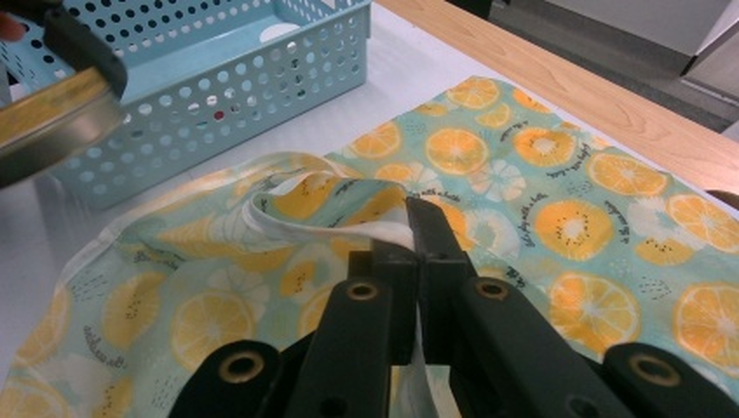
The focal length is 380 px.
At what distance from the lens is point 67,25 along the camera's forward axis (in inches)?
6.70

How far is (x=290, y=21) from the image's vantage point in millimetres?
457

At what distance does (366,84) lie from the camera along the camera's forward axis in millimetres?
380

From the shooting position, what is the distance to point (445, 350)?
0.079 meters

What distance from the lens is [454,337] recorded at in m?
0.079

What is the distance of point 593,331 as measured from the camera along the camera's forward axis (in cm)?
22.0

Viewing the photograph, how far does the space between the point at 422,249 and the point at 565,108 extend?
1.162 ft

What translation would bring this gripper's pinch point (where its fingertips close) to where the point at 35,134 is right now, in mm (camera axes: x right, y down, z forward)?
(-134, -34, 28)

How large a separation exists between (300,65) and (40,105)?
0.661ft

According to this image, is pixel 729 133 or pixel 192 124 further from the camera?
pixel 729 133

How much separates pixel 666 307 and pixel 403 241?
0.216 metres

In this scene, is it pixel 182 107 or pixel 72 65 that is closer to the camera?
pixel 72 65

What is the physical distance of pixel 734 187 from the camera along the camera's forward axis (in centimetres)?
30.4

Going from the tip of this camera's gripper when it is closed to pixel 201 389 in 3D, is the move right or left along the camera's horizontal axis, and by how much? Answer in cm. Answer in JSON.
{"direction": "left", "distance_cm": 3.2}

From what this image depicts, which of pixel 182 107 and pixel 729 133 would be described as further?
pixel 729 133

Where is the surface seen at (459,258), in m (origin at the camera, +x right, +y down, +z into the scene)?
(0.019, 0.011, 0.080)

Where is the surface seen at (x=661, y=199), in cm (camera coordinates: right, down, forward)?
(20.2, -0.6, 25.9)

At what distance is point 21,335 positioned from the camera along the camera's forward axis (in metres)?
0.244

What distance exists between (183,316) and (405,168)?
18.7cm

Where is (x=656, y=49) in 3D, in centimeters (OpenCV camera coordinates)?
(104.1, -57.5, 136.1)

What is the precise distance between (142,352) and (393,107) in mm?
275

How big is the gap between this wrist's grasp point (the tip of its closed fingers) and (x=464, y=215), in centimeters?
17.4

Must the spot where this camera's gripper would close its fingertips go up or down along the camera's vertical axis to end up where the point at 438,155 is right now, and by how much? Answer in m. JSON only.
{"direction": "up", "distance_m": 0.049}

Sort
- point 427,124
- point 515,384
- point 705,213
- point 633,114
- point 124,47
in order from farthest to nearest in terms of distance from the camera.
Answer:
point 124,47
point 633,114
point 427,124
point 705,213
point 515,384

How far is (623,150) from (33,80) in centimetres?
51.6

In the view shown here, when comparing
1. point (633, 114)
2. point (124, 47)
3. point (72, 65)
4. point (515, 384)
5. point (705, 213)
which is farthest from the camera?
point (124, 47)

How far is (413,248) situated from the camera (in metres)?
0.090
